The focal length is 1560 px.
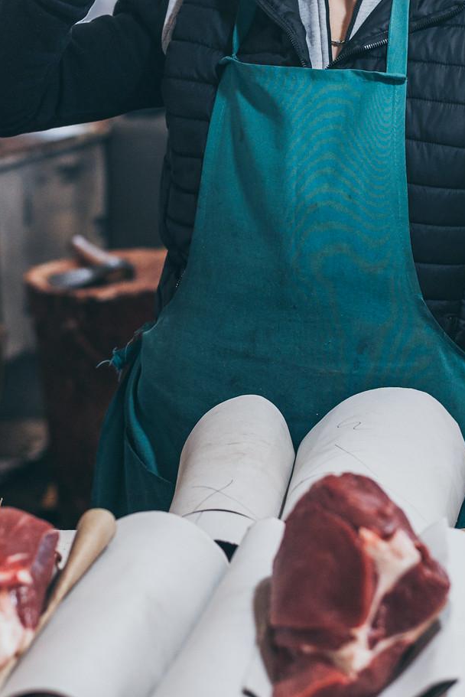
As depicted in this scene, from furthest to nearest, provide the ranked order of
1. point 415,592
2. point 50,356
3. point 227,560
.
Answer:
point 50,356 → point 227,560 → point 415,592

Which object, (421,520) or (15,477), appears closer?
(421,520)

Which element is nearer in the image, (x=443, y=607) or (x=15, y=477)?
(x=443, y=607)

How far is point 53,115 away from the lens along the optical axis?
227 centimetres

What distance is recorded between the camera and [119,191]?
5.71 m

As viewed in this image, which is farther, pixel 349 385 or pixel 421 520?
pixel 349 385

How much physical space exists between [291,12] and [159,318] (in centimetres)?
47

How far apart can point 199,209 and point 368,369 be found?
1.02 feet

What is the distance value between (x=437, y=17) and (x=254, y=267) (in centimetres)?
40

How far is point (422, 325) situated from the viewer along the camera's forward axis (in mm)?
2039

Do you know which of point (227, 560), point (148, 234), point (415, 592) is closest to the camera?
point (415, 592)

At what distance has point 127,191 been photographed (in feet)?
18.7

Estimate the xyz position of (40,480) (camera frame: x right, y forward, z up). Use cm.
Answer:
(-63, 516, -43)

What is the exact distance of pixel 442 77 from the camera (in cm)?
200

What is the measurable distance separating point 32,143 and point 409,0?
3.29 meters

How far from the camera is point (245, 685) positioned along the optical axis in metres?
1.23

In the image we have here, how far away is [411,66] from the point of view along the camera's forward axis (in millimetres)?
2001

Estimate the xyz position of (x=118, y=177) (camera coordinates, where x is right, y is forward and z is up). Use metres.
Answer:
(-0.42, 5.69, 0.62)

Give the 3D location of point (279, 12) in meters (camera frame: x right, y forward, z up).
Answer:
(0.06, 2.05, 0.44)

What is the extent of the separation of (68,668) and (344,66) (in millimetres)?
1052

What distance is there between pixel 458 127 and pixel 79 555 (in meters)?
0.85

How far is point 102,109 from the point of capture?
7.56 feet

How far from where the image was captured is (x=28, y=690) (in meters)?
1.21
